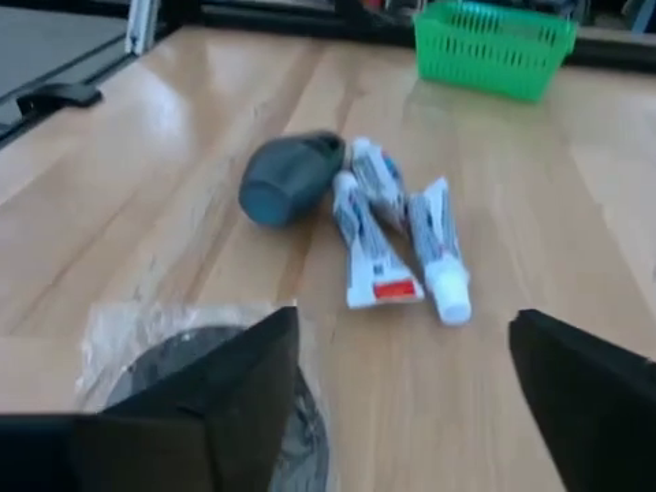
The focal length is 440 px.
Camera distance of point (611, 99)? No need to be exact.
0.43 m, roughly.

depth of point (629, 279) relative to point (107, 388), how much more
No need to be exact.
I'd say 0.06 m.

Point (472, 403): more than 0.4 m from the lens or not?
no

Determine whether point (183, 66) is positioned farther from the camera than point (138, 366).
yes

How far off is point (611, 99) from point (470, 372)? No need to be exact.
0.39 m or so.

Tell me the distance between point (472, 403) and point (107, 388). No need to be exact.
Estimated: 0.15 m.

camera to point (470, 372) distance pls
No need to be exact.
Close to 0.19 m.

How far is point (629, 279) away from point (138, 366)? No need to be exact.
Straight line: 0.25 m.

